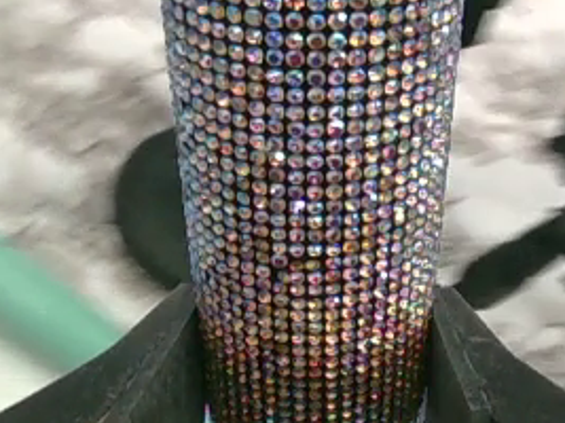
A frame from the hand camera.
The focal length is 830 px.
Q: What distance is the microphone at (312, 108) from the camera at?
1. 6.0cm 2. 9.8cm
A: 2.
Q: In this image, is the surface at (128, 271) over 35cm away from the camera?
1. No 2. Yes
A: 2.
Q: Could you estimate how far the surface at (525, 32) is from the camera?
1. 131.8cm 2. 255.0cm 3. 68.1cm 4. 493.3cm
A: 3.
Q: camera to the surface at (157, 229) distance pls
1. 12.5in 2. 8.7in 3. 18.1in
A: 3.
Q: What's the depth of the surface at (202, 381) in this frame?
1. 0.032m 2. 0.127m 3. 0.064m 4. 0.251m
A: 2.
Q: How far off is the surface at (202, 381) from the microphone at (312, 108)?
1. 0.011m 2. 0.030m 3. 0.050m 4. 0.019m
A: 3.
